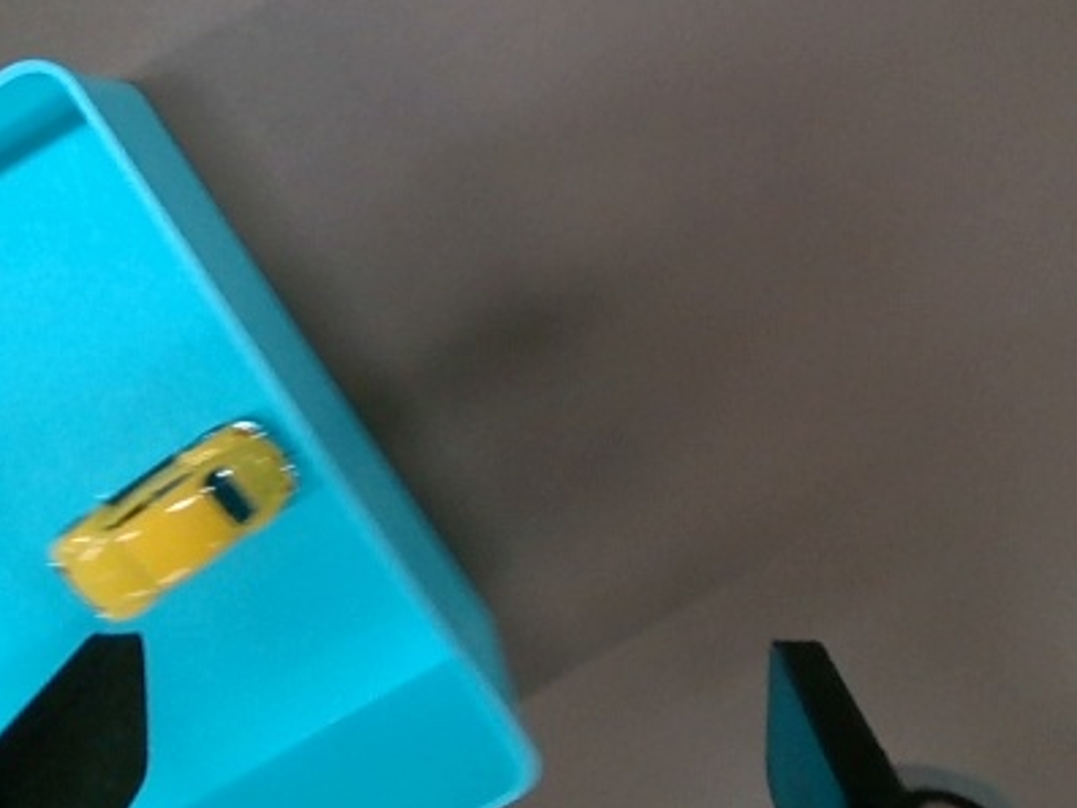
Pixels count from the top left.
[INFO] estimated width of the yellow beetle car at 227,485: 4.5 cm
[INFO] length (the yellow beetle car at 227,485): 9.3 cm
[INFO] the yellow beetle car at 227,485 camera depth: 41.7 cm
